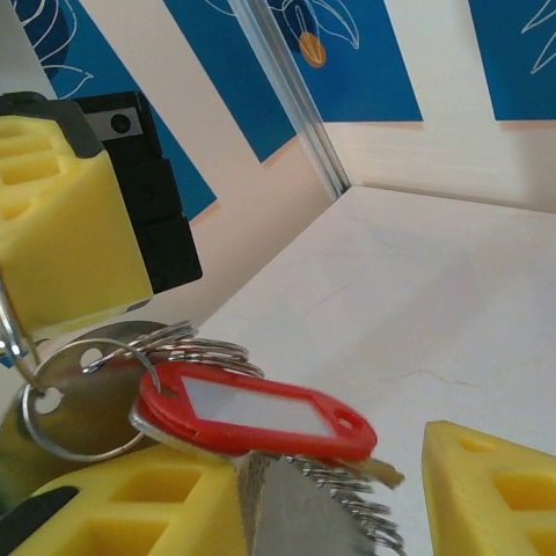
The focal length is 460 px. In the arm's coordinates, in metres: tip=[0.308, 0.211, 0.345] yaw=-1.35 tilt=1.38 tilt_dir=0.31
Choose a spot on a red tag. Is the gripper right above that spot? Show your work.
Red tag: at (231, 414)
Going straight down, the gripper lands at: (344, 440)
Error right in the image ~ -0.011 m
Error up in the image ~ -0.007 m, ignoring height (the point only appears above the landing spot because of the viewpoint)
Image right, in the arm's axes = (cos(yaw), sin(yaw)) = (cos(-1.35), sin(-1.35)) = (0.219, -0.976)
Image up, in the arm's axes = (-sin(yaw), cos(yaw)) = (0.976, 0.219)
Move = error right * image right + error up * image up = -0.011 * (0.219, -0.976) + (-0.007) * (0.976, 0.219) = (-0.009, 0.009) m
Goal = tip + move = (0.308, 0.211) + (-0.009, 0.009) = (0.299, 0.220) m
Length of the move = sqrt((-0.009)**2 + 0.009**2) = 0.013 m
Lined up (within 0.02 m)? 0.013 < 0.02, so yes
